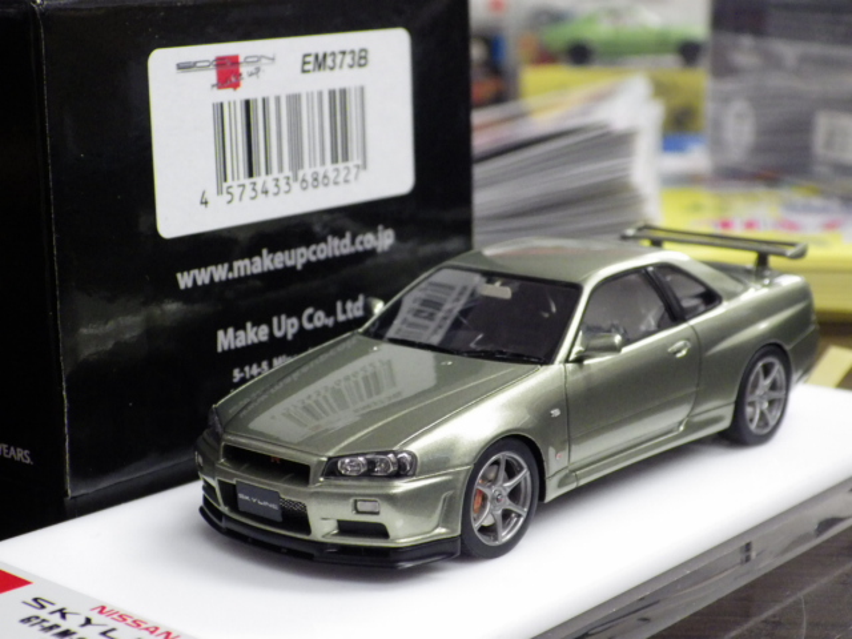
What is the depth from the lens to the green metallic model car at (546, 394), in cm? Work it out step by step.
Edge pixels: (199, 511), (804, 250)
Actual size parallel to the image plane ≈ 9.1 cm
Size in the image = √((804 − 199)² + (511 − 250)²) = 659 px
Focal length ≈ 1750 px
Distance from the camera = focal length × actual size ÷ size in the image = 1750 × 9.1 ÷ 659 = 24.2 cm
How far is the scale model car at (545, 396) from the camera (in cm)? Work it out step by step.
Edge pixels: (200, 513), (804, 253)
Actual size parallel to the image plane ≈ 9.1 cm
Size in the image = √((804 − 200)² + (513 − 253)²) = 658 px
Distance from the camera = focal length × actual size ÷ size in the image = 1750 × 9.1 ÷ 658 = 24.2 cm
